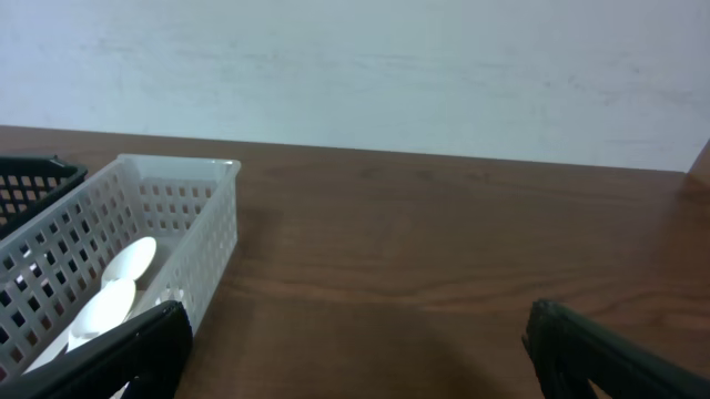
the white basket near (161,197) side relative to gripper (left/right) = Left
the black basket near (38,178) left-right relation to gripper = Left
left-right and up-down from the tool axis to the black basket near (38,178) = Left: 31 centimeters and down: 6 centimeters
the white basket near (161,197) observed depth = 36 centimeters
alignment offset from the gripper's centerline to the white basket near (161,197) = Left: 19 centimeters and down: 8 centimeters
